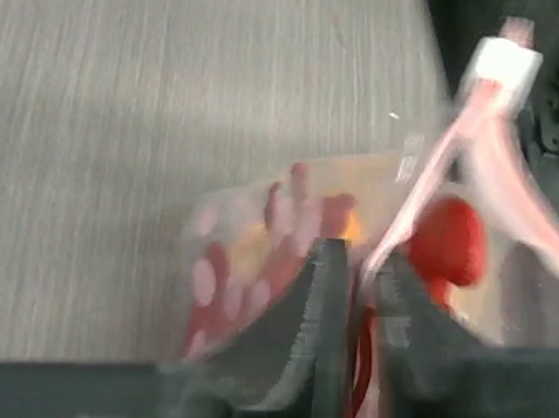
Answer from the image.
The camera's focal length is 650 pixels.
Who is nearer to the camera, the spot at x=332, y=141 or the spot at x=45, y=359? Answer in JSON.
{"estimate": "spot at x=45, y=359"}

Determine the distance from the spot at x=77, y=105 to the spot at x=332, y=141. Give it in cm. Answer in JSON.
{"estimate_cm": 18.3}

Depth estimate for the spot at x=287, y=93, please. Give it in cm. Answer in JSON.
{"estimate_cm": 50.3}

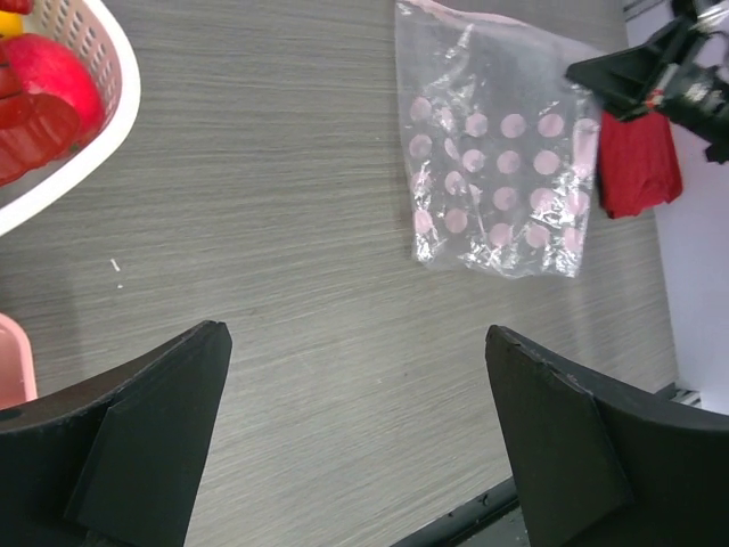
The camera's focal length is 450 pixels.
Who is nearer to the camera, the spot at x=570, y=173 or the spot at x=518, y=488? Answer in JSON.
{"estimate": "spot at x=518, y=488"}

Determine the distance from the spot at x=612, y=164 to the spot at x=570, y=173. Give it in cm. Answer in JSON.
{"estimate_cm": 24.8}

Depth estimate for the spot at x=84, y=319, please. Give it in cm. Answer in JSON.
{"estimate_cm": 34.5}

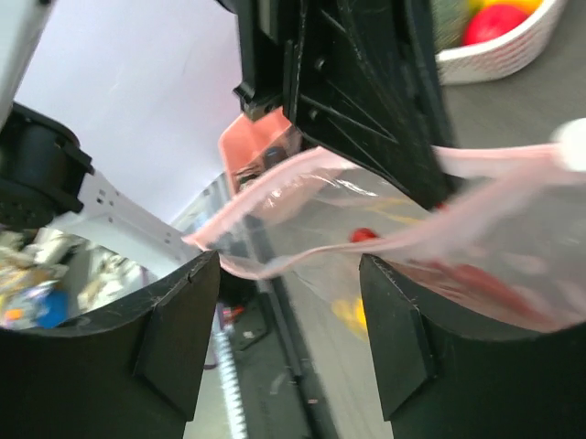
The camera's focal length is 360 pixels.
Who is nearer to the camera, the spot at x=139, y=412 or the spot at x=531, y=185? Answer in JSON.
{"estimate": "spot at x=139, y=412"}

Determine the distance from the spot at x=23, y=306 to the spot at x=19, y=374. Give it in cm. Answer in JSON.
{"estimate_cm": 137.3}

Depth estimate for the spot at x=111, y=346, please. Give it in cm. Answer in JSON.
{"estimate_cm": 6.4}

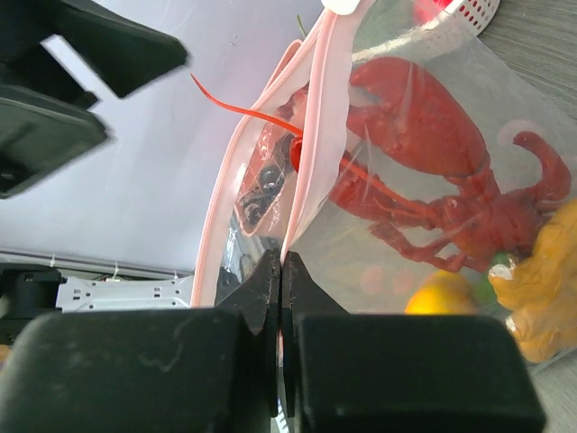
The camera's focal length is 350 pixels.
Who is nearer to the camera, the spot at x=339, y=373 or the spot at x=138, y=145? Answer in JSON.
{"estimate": "spot at x=339, y=373"}

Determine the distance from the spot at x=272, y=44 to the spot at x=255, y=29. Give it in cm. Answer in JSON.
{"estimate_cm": 4.3}

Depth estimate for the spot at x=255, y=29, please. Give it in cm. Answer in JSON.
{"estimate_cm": 62.9}

